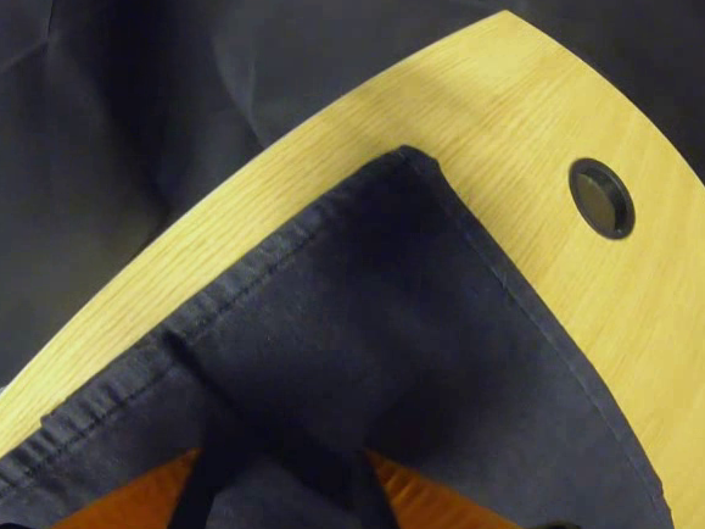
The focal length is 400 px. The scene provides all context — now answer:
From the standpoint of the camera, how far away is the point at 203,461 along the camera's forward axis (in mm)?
137

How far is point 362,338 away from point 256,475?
0.085m

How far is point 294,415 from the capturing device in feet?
0.507

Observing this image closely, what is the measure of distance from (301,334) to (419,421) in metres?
0.072

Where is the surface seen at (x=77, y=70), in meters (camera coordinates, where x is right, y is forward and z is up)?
(-0.299, 0.313, 0.269)

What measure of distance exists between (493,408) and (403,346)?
0.063 m

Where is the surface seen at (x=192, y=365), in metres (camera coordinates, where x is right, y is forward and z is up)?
(-0.067, 0.151, -0.049)

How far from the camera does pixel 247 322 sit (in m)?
0.160

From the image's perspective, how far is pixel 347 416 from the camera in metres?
0.159

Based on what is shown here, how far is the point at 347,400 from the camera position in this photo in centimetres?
16.1

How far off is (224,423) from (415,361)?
0.298 ft

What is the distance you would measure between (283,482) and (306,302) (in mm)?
93

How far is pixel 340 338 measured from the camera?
0.545 ft

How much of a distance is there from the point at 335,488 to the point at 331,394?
5.2 cm

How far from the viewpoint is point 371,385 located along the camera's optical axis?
16.4 cm

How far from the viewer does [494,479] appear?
0.549ft

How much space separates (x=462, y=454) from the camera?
0.167m

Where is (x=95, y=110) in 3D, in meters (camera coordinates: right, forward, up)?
(-0.317, 0.386, 0.238)
